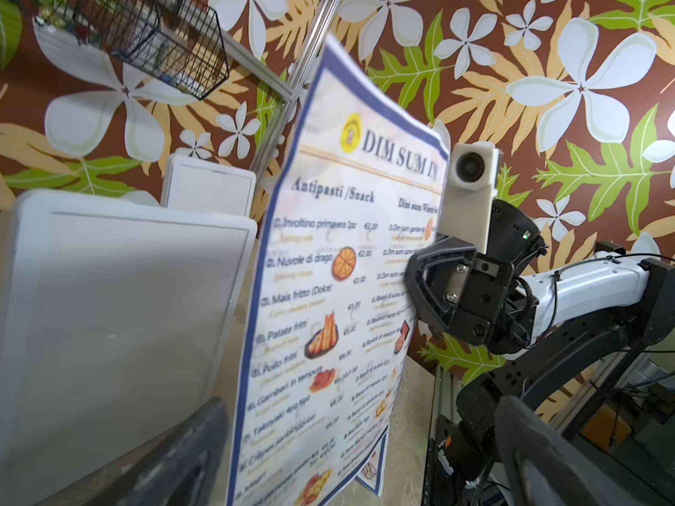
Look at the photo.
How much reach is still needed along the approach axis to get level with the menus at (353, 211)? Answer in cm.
About 4.8 cm.

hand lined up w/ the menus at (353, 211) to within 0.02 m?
No

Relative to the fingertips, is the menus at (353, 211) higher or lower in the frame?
Higher.

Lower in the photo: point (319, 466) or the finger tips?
Point (319, 466).

